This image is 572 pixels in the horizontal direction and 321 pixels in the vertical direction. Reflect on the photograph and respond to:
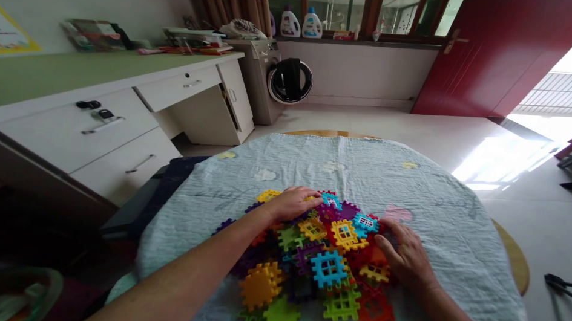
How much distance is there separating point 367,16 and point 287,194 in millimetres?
2231

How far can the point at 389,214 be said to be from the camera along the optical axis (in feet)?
1.44

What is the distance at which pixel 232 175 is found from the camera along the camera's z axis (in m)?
0.60

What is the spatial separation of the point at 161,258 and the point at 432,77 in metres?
2.38

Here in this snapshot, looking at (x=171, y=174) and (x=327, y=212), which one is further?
(x=171, y=174)

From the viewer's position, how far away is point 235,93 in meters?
1.22

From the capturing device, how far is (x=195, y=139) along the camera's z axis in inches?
61.43

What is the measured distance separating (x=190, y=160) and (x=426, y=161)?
0.79 metres

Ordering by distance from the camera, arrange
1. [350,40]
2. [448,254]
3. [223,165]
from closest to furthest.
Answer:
[448,254], [223,165], [350,40]

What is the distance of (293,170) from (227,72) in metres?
0.94

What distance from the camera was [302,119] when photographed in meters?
1.95

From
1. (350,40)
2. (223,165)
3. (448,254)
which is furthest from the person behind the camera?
(350,40)

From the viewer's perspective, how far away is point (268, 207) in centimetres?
37.0

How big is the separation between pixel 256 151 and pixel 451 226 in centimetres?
61.2

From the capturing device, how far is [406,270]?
302 millimetres

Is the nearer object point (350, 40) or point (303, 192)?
point (303, 192)

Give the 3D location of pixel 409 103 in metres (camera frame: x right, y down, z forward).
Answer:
(1.546, -0.958, 2.000)

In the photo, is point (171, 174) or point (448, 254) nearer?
point (448, 254)

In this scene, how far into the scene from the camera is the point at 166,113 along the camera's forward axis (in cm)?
137.4

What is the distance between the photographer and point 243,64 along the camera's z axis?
1288mm

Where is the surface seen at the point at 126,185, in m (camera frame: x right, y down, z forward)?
(-0.480, 0.091, 0.741)

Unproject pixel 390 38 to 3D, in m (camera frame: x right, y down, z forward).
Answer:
(1.020, -1.620, 1.499)

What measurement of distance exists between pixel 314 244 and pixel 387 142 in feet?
1.80
